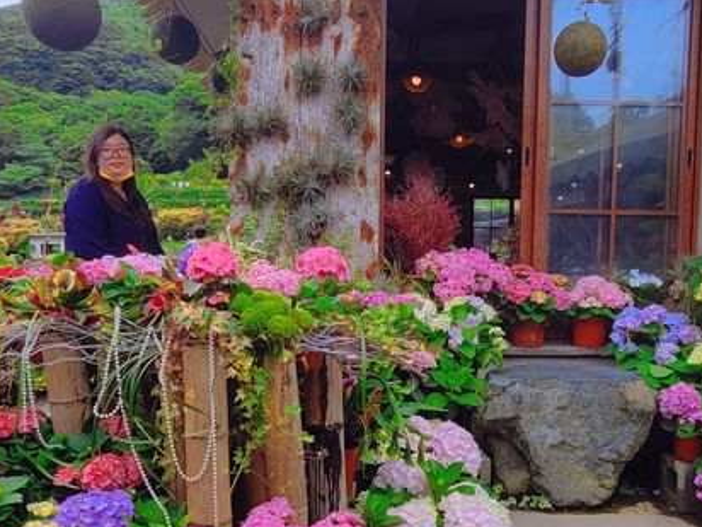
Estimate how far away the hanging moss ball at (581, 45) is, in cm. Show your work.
Endpoints: (581, 19), (580, 77)
True span ≈ 28.5 cm
Span in the image = √((581 - 580)² + (77 - 19)²) = 58 px
Focal length ≈ 630 px
Depth = focal length · true span / span in the image = 630 · 28.5 / 58 = 309.6 cm
